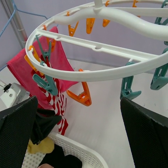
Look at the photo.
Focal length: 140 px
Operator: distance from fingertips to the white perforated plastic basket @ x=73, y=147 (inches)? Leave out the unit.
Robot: 11.3
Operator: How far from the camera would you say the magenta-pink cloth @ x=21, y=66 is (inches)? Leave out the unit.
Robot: 16.5
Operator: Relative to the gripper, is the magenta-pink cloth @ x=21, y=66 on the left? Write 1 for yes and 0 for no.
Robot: 1
